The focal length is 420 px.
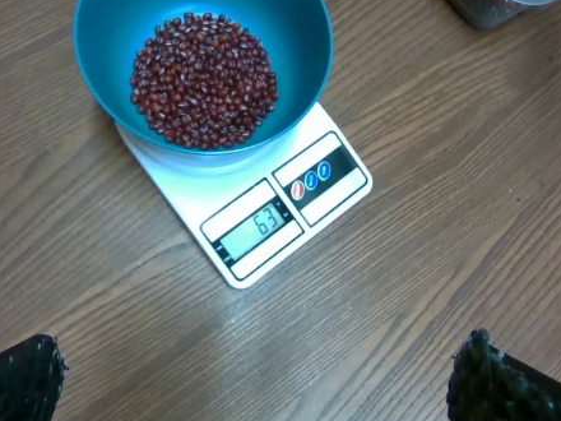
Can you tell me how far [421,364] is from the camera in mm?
349

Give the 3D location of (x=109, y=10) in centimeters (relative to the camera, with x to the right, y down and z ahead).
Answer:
(-11.7, -13.6, 27.6)

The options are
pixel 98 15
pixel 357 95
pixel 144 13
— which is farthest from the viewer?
pixel 357 95

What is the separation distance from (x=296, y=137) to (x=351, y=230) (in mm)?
93

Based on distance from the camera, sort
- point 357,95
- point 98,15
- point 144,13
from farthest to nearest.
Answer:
point 357,95, point 144,13, point 98,15

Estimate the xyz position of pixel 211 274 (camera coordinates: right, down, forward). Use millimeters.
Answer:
(-56, 52, 333)

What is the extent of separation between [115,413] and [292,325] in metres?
0.149

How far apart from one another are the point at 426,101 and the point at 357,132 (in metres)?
0.079

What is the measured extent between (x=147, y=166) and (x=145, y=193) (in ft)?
0.099

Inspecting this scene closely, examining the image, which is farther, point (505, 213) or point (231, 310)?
point (505, 213)

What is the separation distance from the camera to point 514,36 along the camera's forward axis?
436mm

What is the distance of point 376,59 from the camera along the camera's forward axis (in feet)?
1.316

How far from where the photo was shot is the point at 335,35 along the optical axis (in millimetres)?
399

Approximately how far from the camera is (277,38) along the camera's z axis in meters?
0.330

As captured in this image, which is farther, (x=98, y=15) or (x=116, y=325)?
(x=116, y=325)

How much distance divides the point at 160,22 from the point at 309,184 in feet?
0.572

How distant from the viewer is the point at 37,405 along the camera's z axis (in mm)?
84

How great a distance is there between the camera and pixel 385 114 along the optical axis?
0.391 m

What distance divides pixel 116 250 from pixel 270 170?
0.455ft

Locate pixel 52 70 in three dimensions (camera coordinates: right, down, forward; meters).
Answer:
(-0.194, -0.119, 0.344)

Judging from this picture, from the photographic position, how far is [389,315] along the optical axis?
13.89 inches

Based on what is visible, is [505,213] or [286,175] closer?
[286,175]

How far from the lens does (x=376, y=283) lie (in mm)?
356
